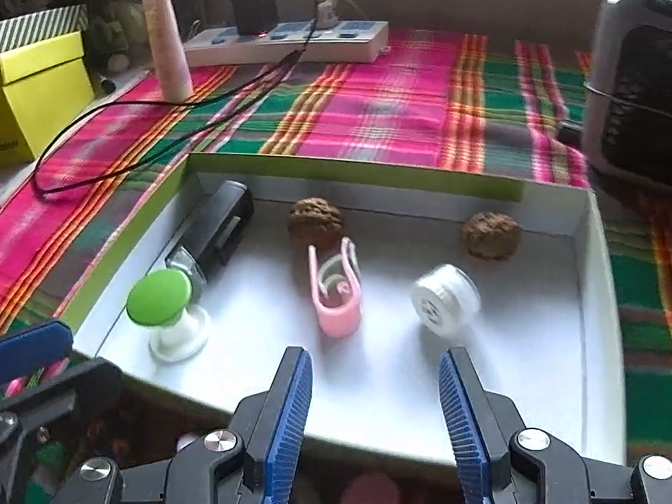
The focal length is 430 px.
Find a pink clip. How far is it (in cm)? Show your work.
Location: (333, 283)
Endpoints: (311, 292), (361, 284)
Size in the image = √((361 - 311)² + (292 - 284)²) = 51 px
Real size ≈ 2.2 cm
Distance from the camera = focal length · real size / size in the image = 430 · 2.2 / 51 = 18.5 cm
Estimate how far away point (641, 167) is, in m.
0.23
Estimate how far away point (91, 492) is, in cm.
5.7
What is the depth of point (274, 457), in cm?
7.5
